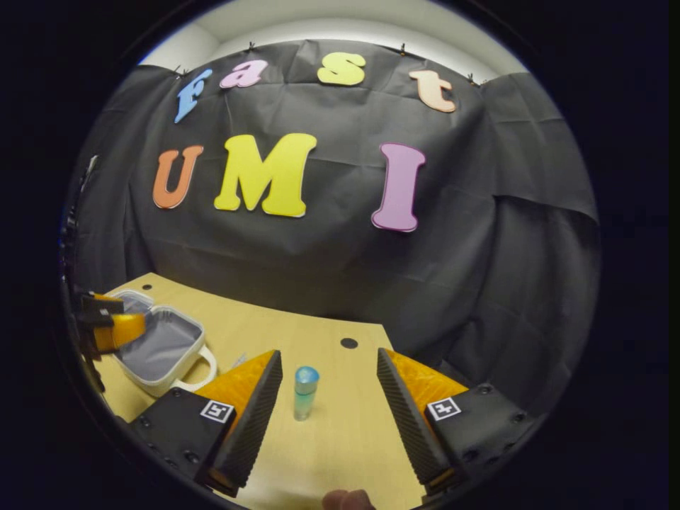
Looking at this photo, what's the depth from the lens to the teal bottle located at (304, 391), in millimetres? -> 285
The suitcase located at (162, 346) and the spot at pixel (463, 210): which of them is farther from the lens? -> spot at pixel (463, 210)
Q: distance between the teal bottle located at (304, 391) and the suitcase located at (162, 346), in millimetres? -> 403
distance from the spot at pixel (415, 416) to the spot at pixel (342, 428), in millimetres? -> 388
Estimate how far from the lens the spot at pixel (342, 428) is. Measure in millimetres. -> 316
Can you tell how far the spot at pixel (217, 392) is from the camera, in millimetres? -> 76
